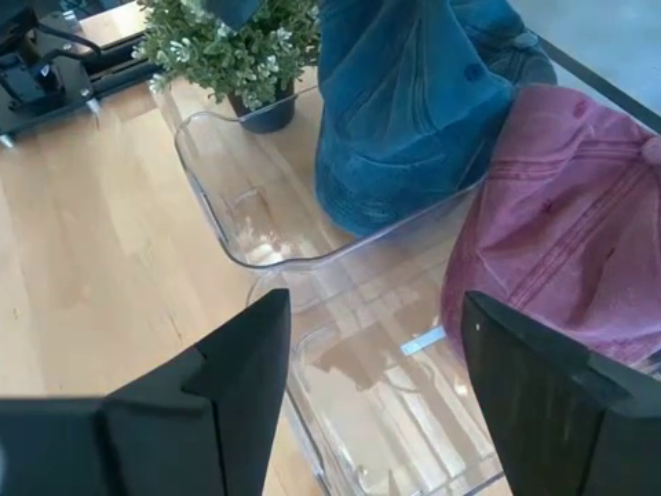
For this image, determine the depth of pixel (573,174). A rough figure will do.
0.27 m.
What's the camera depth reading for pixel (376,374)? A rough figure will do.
Maybe 0.36 m.
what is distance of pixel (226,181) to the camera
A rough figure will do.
It's 0.47 m away.
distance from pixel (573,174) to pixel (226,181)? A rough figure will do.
My estimate is 0.33 m.
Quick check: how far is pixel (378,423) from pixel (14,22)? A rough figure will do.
0.53 m or so.
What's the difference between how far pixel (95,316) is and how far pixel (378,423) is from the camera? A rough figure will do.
by 0.06 m
